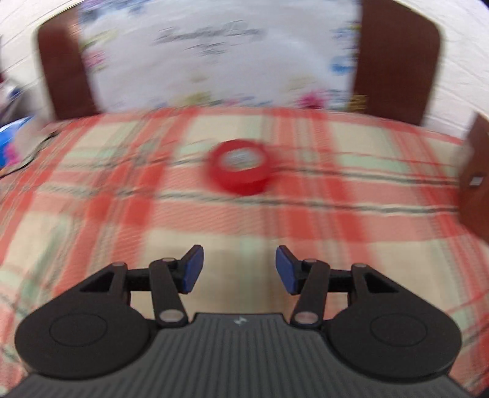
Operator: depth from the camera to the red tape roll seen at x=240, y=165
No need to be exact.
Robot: 21 cm
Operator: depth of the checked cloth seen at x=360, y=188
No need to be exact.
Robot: 22 cm
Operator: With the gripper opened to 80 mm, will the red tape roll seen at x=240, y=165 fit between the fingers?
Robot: yes
